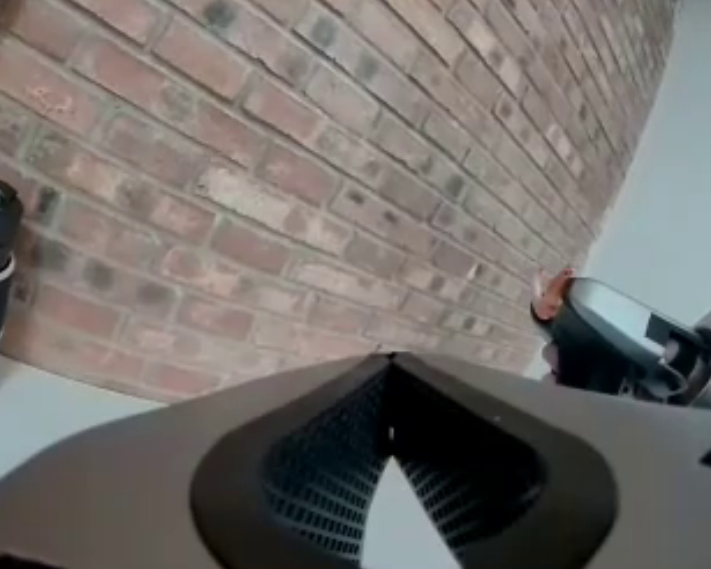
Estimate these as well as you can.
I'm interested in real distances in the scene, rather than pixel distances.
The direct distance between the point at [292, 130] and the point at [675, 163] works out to 47 in.
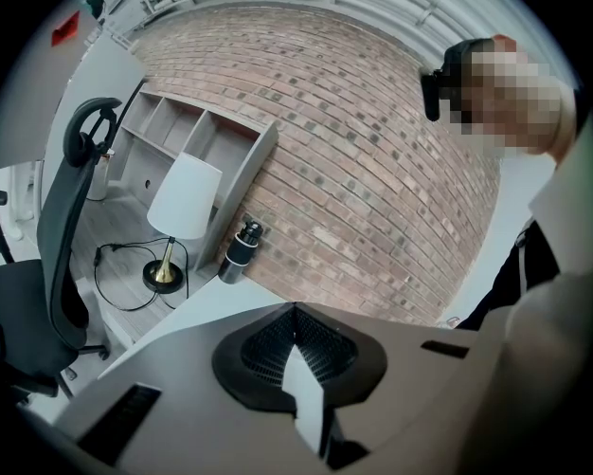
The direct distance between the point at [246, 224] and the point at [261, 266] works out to 9 in.
